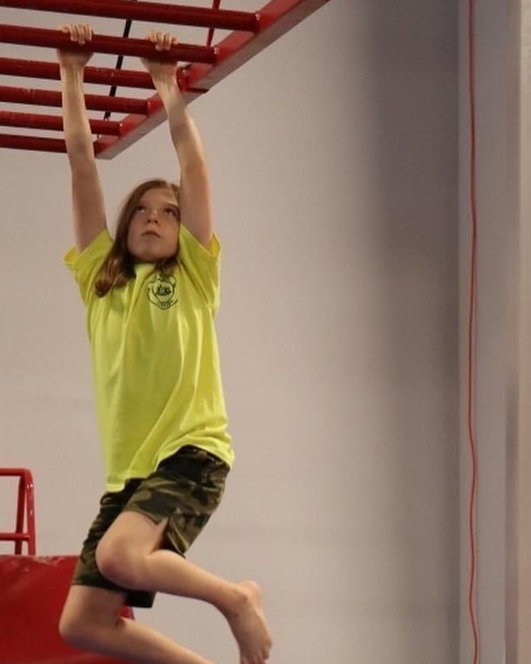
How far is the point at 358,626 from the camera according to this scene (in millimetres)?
6134

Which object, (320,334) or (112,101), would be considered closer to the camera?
(112,101)

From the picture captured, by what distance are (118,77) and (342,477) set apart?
286cm

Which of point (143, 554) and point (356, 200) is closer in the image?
point (143, 554)

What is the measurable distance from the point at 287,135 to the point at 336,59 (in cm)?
36

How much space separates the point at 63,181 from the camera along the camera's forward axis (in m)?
6.06

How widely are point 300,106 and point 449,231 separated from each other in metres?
0.73

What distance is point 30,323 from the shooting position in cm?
595

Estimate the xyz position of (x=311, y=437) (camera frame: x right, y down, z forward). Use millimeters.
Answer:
(168, 387, 6196)

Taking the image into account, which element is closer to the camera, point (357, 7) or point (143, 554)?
point (143, 554)

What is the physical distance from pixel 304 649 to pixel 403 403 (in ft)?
3.24

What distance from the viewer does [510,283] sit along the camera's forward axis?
14.2 feet

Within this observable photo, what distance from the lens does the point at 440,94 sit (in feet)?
21.2

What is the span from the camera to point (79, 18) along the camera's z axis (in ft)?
21.7

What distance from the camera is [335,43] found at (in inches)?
253

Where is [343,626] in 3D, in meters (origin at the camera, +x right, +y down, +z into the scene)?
(0.29, 1.08, 6.12)

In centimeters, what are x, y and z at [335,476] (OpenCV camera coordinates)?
(26, 53, 620)

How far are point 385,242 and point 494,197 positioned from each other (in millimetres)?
474

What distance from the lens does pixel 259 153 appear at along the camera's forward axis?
20.6 feet

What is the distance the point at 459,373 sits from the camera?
6349mm

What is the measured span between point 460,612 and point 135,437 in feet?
9.66
